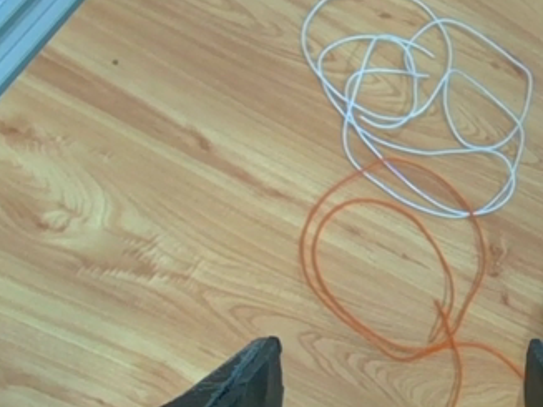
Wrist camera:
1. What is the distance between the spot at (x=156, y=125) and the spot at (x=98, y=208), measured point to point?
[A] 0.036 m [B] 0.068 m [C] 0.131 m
B
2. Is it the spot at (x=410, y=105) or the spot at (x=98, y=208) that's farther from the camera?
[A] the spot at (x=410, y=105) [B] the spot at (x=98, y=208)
A
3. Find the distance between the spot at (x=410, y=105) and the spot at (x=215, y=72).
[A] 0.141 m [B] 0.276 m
A
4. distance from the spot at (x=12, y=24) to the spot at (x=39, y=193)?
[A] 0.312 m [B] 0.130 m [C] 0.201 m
B
